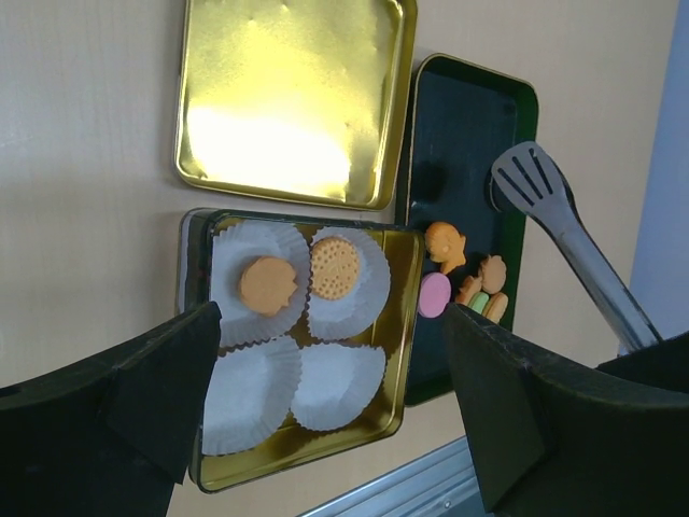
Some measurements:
If I wanted my jaws lined up with the tray at column 469, row 112, how far would I slide sideways? Spell it out.
=> One hundred twenty-five millimetres to the right
What is the separation between the fingertips and the pink cookie at column 436, row 290? Spell it out.
=> Two hundred seventy-three millimetres
Work out how far the gripper fingertips are from the paper cup at column 254, row 381. Spell it out.
=> One hundred eighty-three millimetres
Distance, please: fingertips to the tan cookie at column 334, row 253. Spell it out.
=> One hundred seventy-four millimetres
